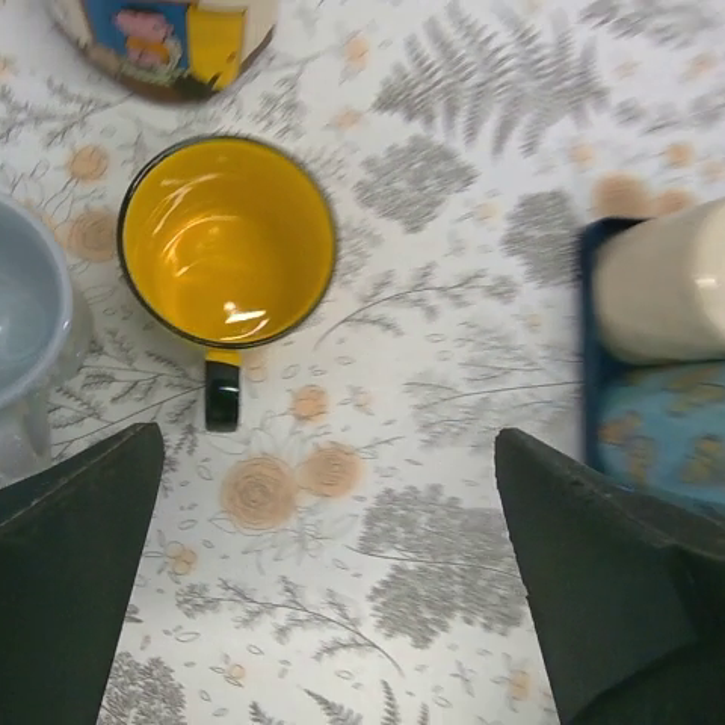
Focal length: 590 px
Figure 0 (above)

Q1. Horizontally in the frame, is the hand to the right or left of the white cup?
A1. left

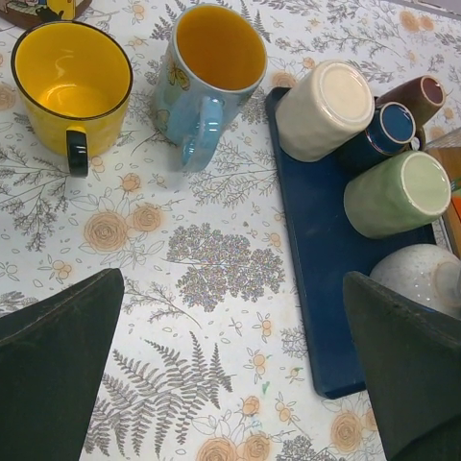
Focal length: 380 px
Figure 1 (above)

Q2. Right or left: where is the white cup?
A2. right

